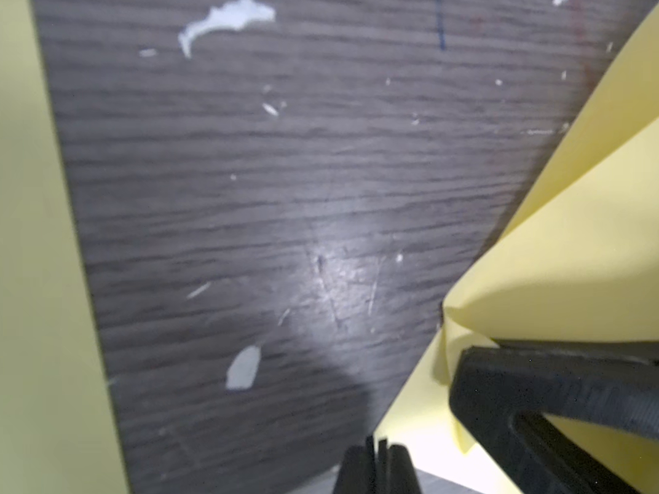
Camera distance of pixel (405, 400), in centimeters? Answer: Approximately 10.3 centimeters.
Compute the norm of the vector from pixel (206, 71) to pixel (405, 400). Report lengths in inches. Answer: Approximately 3.2 inches.
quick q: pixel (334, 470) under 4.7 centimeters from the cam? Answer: No.
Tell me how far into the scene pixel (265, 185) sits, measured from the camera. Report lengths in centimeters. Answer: Approximately 7.7 centimeters.
